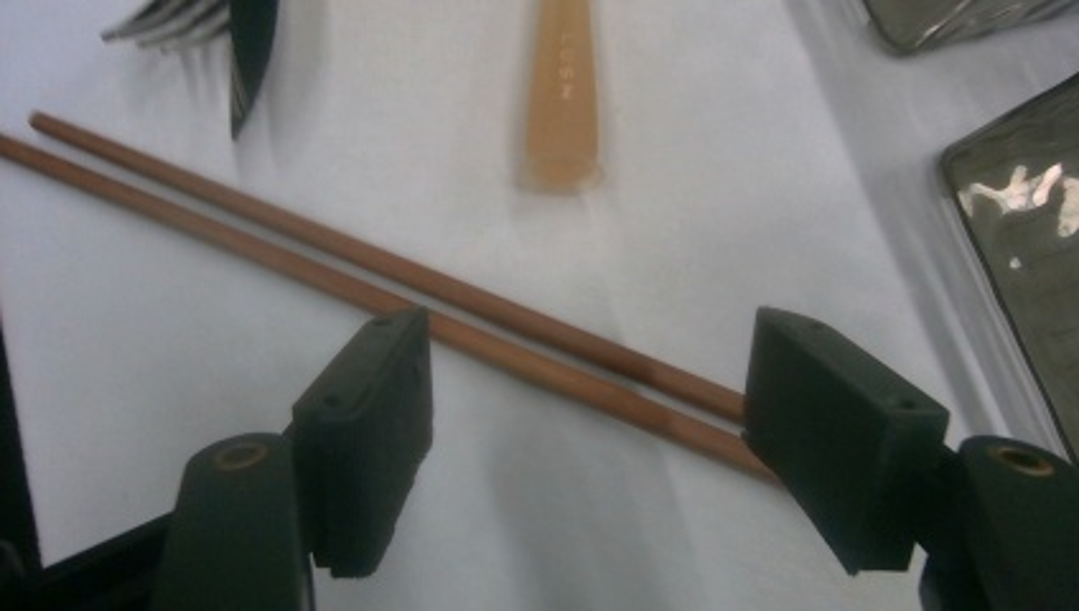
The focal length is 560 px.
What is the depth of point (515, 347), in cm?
13.5
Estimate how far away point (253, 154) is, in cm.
13.6
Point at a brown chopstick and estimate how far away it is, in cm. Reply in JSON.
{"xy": [675, 383], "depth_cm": 14.0}
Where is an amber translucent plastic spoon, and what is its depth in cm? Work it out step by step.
Position in the image: (563, 171)
Edges: (530, 96), (594, 96)
Apparent size = 594 - 530 = 64 px
Physical size ~ 1.6 cm
Distance from the camera = focal length * physical size / apparent size = 560 * 1.6 / 64 = 14.0 cm
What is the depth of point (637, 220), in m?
0.148
